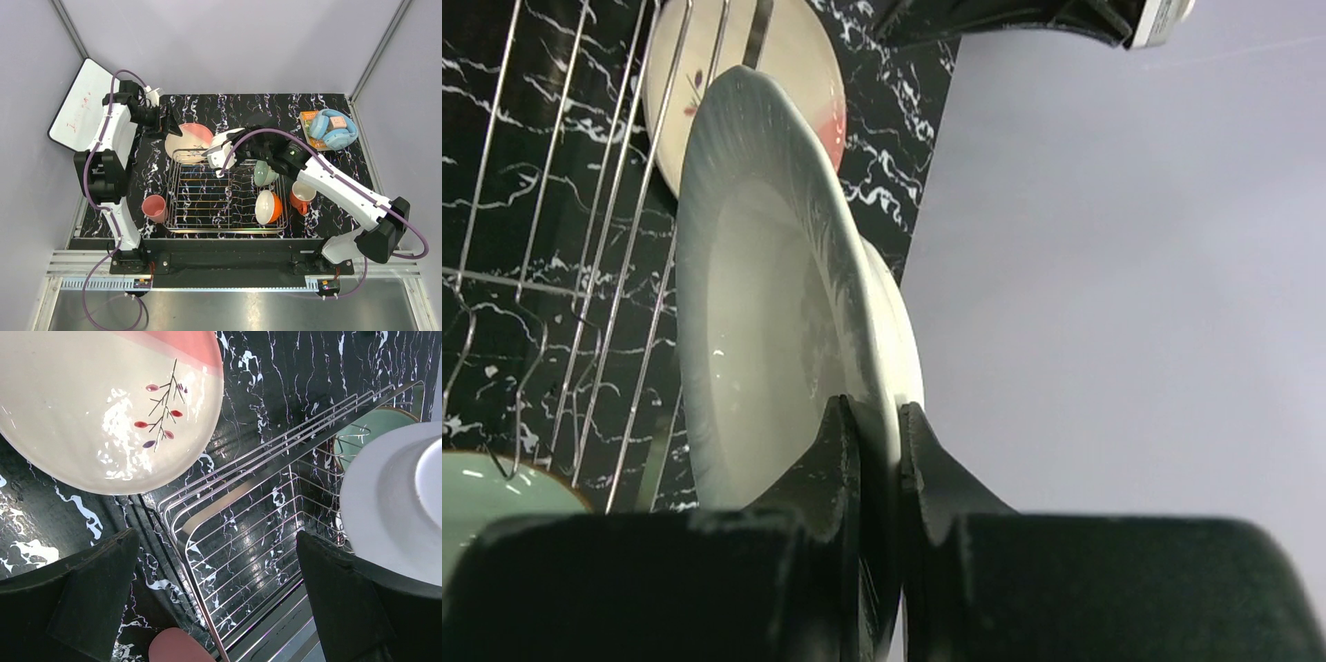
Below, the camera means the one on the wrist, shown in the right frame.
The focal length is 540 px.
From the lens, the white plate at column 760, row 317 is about 23.2 cm away.
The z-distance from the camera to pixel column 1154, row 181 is 55.5 cm.
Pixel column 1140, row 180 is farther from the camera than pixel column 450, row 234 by 26.8 cm.
